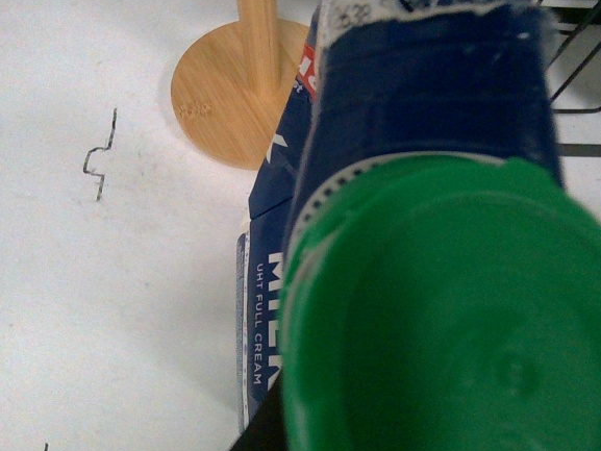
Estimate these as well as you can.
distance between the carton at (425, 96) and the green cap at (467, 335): 1.5 inches.
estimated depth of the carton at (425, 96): 2.5 inches.
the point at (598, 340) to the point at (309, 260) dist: 2.0 inches.
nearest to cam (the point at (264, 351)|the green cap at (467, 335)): The green cap at (467, 335).
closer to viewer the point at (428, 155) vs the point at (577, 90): The point at (428, 155).
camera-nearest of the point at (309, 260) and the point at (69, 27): The point at (309, 260).
